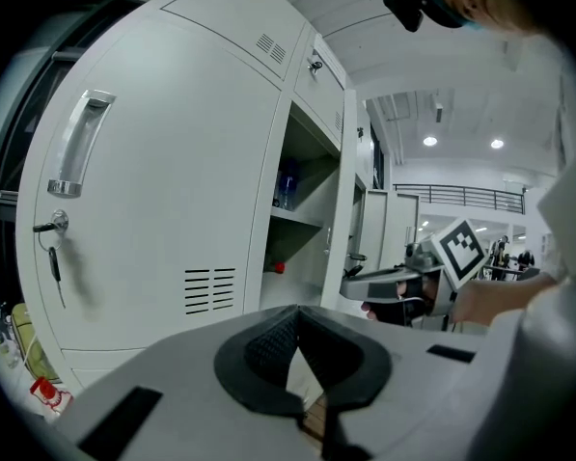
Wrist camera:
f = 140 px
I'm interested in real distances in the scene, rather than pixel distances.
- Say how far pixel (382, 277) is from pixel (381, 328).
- ~11.8cm
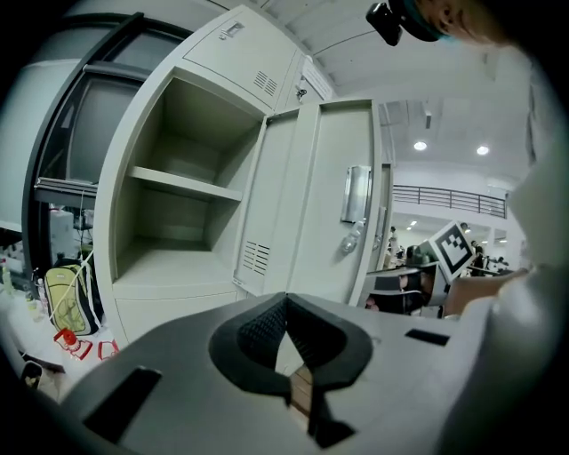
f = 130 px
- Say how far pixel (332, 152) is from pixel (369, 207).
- ~12.5cm
